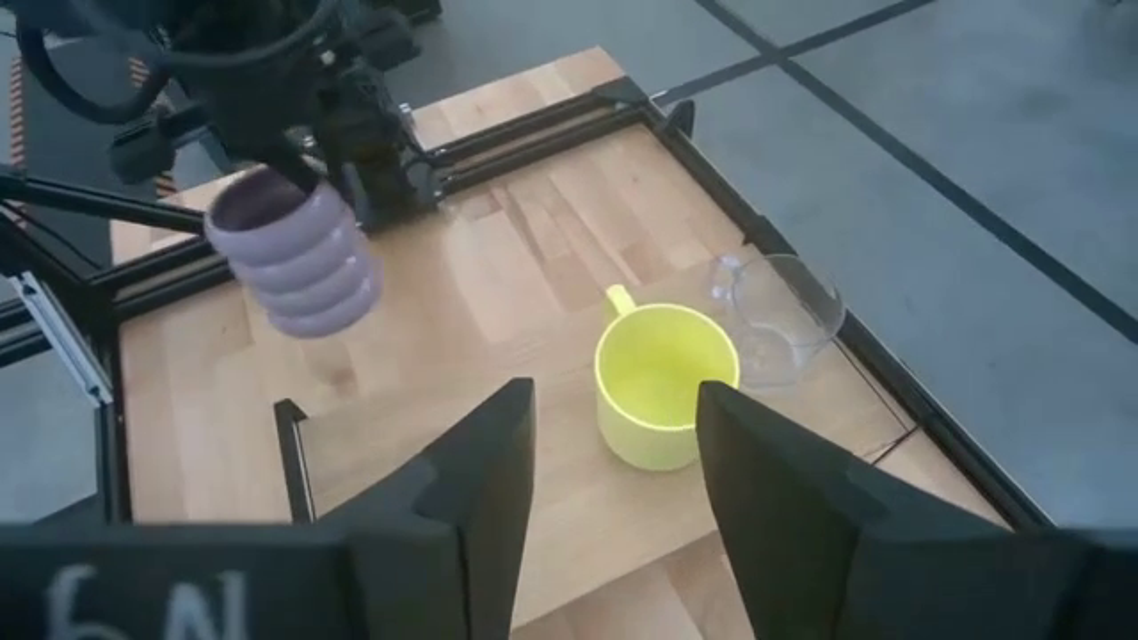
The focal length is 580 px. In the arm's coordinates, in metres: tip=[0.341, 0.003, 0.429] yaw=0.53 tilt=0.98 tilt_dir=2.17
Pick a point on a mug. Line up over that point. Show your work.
Mug: at (297, 260)
Spot straight below the gripper: below the image
Gap right in the image: about -0.208 m
Gap up in the image: about 0.207 m
Image right, in the arm's axes = (cos(yaw), sin(yaw)) = (cos(0.53), sin(0.53)) = (0.863, 0.506)
Image up, in the arm's axes = (-sin(yaw), cos(yaw)) = (-0.506, 0.863)
Move = gap right * image right + gap up * image up = -0.208 * (0.863, 0.506) + 0.207 * (-0.506, 0.863) = (-0.284, 0.073) m
Goal = tip + move = (0.341, 0.003) + (-0.284, 0.073) = (0.057, 0.076) m
Distance to move = sqrt((-0.284)^2 + 0.073^2) = 0.293 m
Lined up before the move (within 0.02 m)? 0.293 >= 0.02, so no
